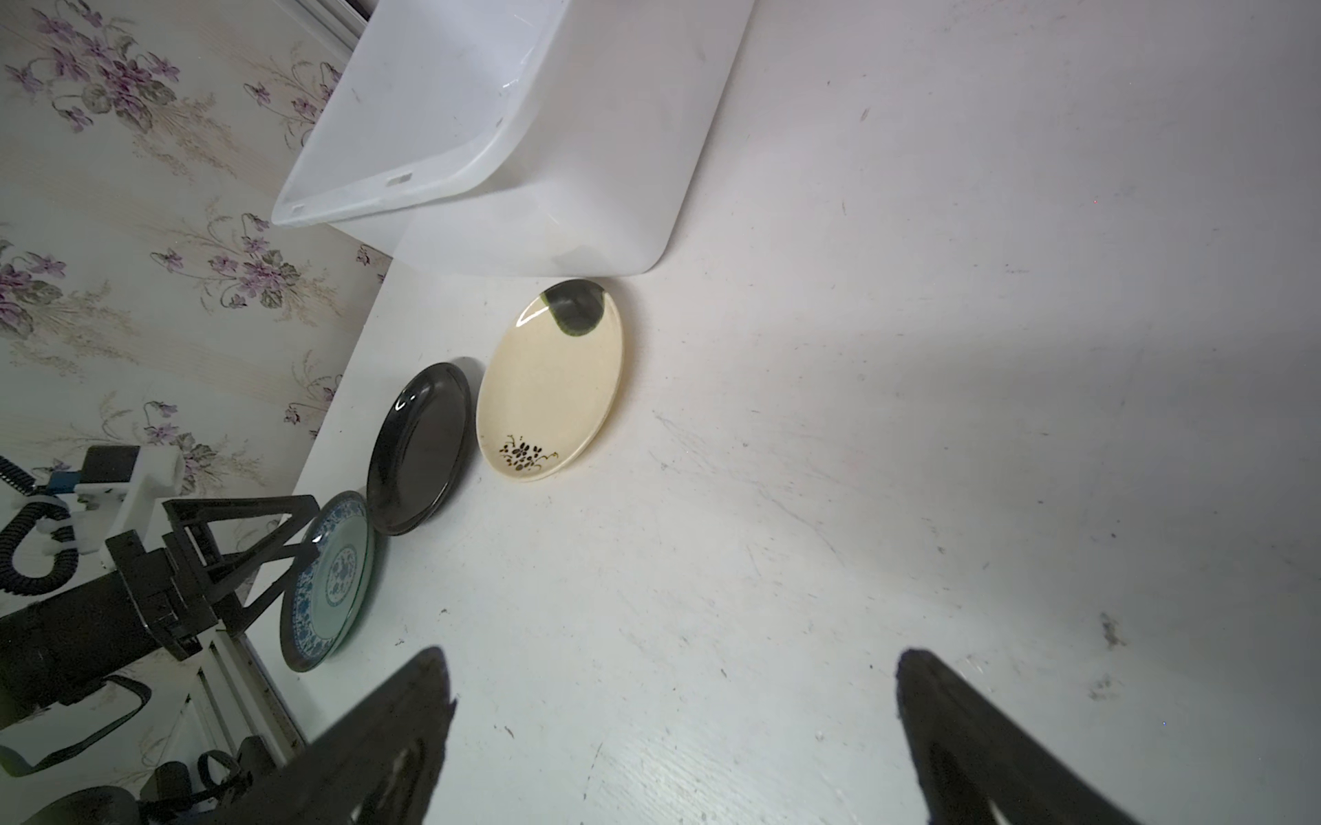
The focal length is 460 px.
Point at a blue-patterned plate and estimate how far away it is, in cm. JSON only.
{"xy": [323, 597], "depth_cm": 45.3}
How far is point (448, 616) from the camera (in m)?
0.347
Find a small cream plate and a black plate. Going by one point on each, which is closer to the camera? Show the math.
Small cream plate: at (557, 362), depth ≈ 36.6 cm
Black plate: at (424, 439), depth ≈ 43.6 cm
Comparison: 36.6 < 43.6
Answer: small cream plate
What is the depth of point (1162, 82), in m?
0.202
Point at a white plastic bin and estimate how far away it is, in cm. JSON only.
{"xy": [502, 150], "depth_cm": 21.1}
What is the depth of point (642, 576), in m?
0.266
